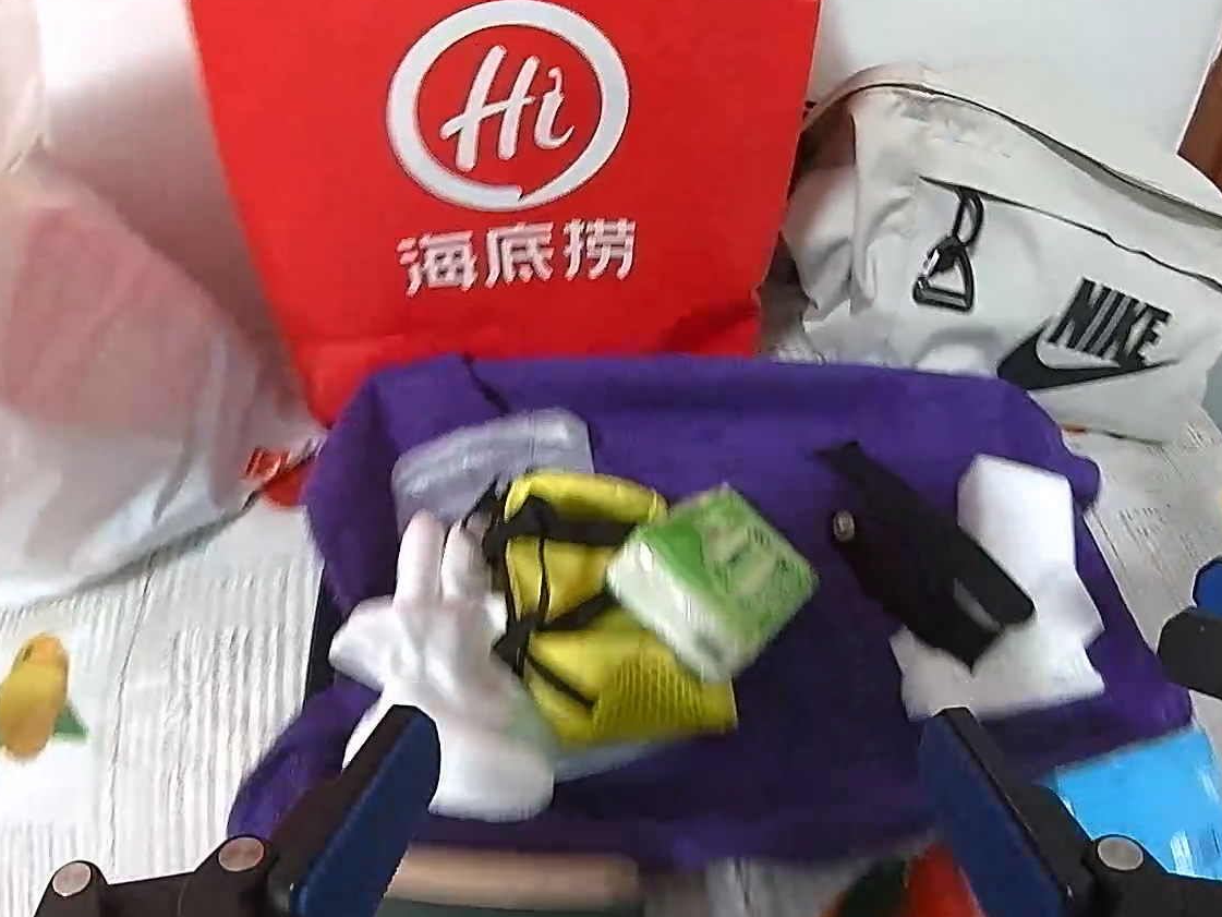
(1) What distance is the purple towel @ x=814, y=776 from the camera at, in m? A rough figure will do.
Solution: About 0.23 metres
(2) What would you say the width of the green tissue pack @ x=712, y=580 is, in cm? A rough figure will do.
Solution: About 5 centimetres
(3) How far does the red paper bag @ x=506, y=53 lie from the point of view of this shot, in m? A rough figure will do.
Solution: About 0.18 metres
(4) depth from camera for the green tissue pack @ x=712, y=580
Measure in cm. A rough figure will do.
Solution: About 22 centimetres
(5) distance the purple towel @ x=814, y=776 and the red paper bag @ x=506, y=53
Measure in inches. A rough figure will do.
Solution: About 11 inches
